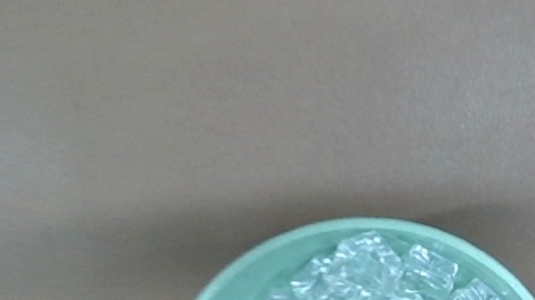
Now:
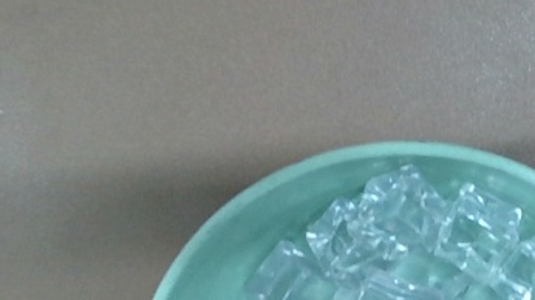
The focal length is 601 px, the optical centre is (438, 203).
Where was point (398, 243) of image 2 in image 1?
[363, 290]
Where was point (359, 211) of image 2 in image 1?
[333, 266]
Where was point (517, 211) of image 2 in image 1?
[454, 265]
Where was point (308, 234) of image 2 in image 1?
[293, 282]
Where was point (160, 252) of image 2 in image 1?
[174, 296]
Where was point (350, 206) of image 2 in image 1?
[326, 261]
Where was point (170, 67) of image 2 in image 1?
[187, 148]
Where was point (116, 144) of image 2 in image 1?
[142, 209]
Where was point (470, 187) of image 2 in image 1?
[418, 248]
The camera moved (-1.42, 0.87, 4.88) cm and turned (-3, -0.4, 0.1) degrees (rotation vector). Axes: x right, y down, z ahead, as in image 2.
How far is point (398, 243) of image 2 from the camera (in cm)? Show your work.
Same point in image 1: (363, 290)
Lens distortion: small
With the camera's turn undone = (363, 290) rotated by (3, 0.4, -0.1) degrees = (368, 258)
Shift in x = 368 - 398 = -30 px
Pixels from centre = 368 - 438 = -70 px
Depth = (focal length * move right - pixels from centre * move ahead) / shift = (601 * (-1.42) - (-70) * 4.88) / (-30) = (-853.42 - (-341.6)) / (-30) = -511.82 / (-30) = 17.1 cm
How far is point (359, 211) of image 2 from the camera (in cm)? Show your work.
Same point in image 1: (333, 266)
Lens distortion: small
With the camera's turn undone = (333, 266) rotated by (3, 0.4, -0.1) degrees = (338, 234)
Shift in y = 234 - 211 = 23 px
Pixels from centre = 234 - 203 = 31 px
Depth = (focal length * move down - pixels from centre * move ahead) / shift = (601 * 0.87 - 31 * 4.88) / 23 = (522.87 - 151.28) / 23 = 371.59 / 23 = 16.2 cm
